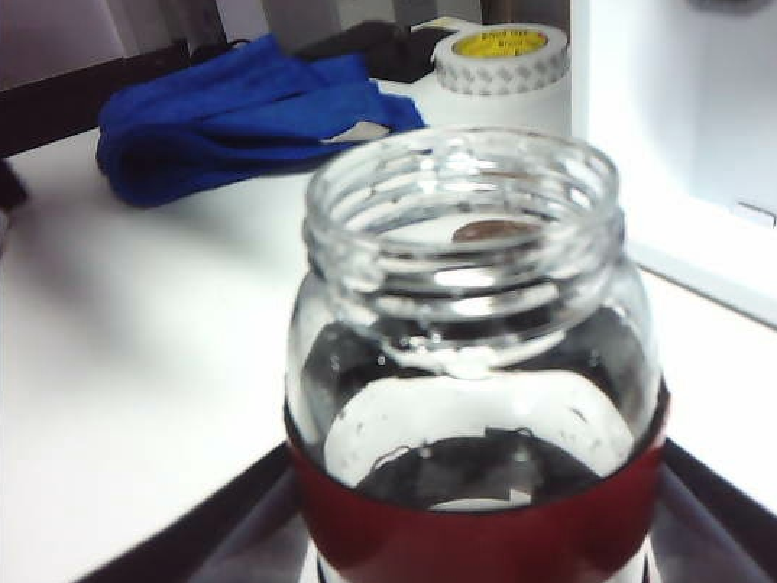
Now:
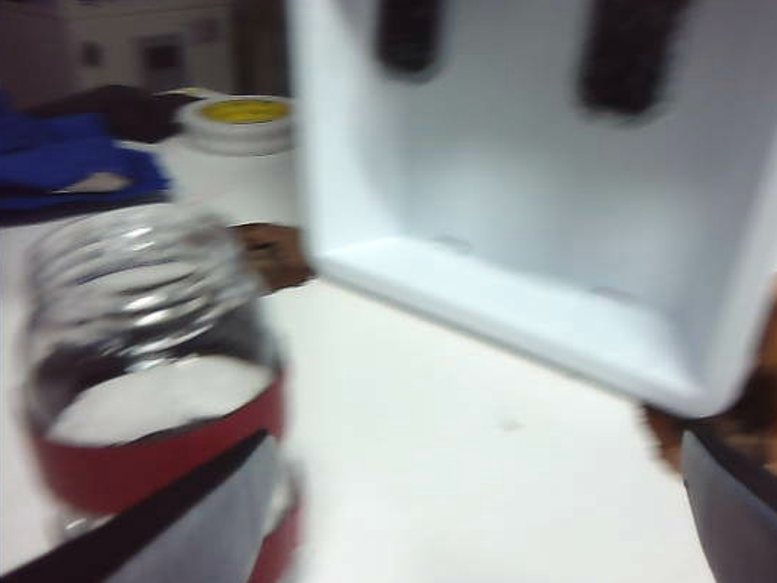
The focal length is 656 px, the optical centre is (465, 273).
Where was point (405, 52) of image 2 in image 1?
out of view
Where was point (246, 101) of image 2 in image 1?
[499, 32]
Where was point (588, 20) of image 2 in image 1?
out of view
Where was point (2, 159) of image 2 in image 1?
[275, 107]
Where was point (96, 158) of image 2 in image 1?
[359, 103]
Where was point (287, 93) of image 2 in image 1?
[529, 13]
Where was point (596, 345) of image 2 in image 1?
out of view
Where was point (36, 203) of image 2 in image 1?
[305, 153]
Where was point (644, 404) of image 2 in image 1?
out of view
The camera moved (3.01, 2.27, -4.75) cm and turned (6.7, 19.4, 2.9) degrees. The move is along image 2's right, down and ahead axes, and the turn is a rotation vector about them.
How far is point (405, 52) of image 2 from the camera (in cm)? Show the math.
Match in image 1: out of view, so can't triangulate
Depth ≈ 29.5 cm
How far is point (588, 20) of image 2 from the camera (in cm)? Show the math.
Match in image 1: out of view, so can't triangulate
Depth ≈ 25.4 cm
